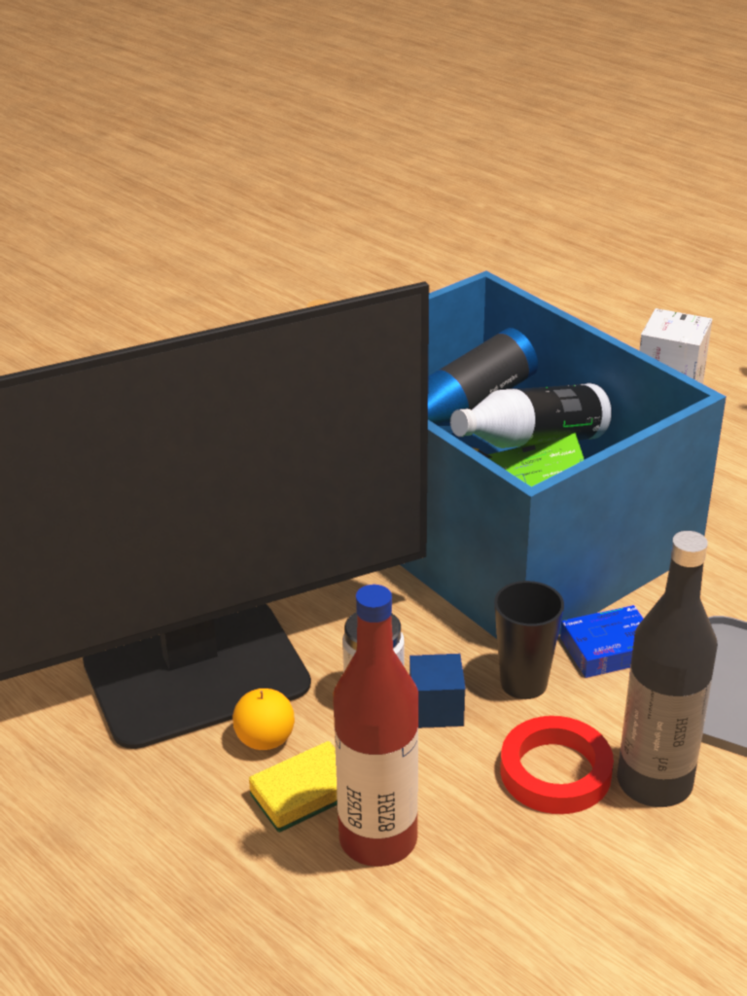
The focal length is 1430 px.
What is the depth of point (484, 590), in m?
1.583
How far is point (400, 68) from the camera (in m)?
3.106
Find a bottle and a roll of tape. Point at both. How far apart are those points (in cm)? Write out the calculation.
Bottle: pixel (669, 685), depth ~ 130.4 cm
Roll of tape: pixel (549, 792), depth ~ 138.5 cm
Difference across the image ~ 15.2 cm
Depth difference = 138.5 - 130.4 = 8.1 cm
Straight-line distance = sqrt(difference across the image**2 + depth difference**2) = sqrt(15.2**2 + 8.1**2) = 17.2 cm
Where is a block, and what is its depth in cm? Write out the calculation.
Position in the image: (439, 690)
Edges: (436, 655), (439, 727)
Apparent span = sqrt((439 - 436)**2 + (727 - 655)**2) = 72 px
Actual span ~ 7.5 cm
Depth = focal length * actual span / apparent span = 1430 * 7.5 / 72 = 149.0 cm
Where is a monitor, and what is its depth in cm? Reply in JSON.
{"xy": [207, 501], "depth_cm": 143.6}
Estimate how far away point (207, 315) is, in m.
2.219
